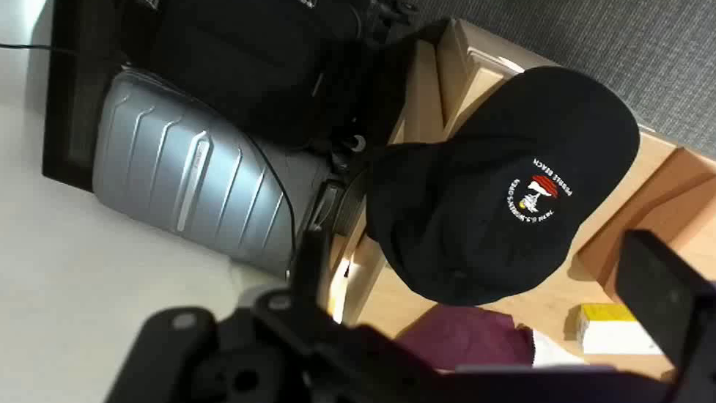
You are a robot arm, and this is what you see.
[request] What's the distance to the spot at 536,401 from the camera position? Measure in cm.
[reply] 8.8 centimeters
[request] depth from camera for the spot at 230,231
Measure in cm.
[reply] 129.5 centimeters
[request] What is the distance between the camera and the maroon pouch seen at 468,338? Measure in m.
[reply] 0.636 meters
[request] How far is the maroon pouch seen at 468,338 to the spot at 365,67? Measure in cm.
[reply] 64.1 centimeters
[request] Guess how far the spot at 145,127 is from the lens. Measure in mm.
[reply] 1180 millimeters
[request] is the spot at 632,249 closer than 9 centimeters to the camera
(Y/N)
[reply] N
